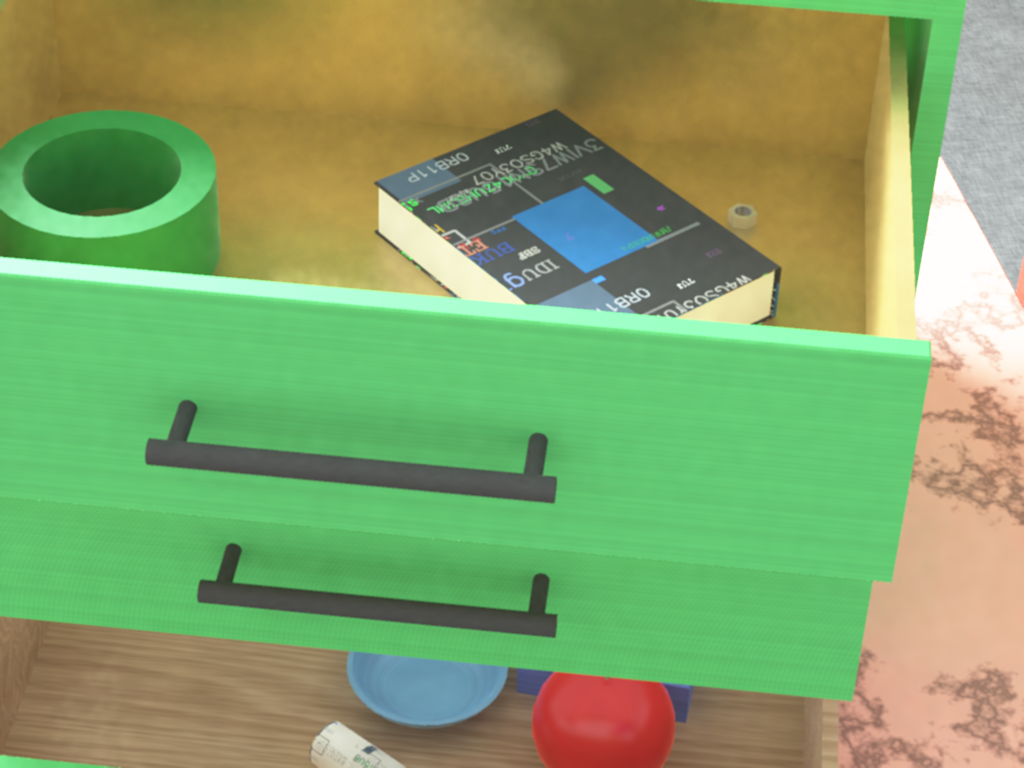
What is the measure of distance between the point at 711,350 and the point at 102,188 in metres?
0.391

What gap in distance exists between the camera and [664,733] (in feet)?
4.093

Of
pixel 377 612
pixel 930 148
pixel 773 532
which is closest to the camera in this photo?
pixel 773 532

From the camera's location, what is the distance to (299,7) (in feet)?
4.059

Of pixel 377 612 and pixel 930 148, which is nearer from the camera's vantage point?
pixel 377 612

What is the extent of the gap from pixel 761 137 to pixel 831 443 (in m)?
0.330

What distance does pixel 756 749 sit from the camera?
1307 millimetres

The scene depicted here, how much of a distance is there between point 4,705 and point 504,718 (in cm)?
27.3

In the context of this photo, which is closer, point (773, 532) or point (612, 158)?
point (773, 532)

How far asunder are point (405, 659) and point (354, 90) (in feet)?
1.062

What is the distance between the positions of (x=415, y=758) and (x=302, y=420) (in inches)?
14.24

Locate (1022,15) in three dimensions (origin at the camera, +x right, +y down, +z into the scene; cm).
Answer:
(75.5, -54.5, 350.8)

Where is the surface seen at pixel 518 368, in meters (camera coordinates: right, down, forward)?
(0.003, -0.006, 0.958)

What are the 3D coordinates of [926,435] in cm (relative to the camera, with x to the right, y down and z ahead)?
(27.0, 3.4, 154.6)

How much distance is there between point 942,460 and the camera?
1.527 metres

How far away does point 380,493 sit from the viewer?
1.009 metres

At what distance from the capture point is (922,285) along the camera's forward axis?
5.490 ft

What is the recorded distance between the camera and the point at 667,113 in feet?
4.111

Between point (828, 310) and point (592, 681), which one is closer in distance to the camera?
point (828, 310)

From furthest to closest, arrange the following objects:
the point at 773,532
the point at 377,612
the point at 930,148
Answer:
the point at 930,148, the point at 377,612, the point at 773,532

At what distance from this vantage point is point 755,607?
1114 millimetres

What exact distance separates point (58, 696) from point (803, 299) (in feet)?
1.569

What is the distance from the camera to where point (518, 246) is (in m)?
1.136
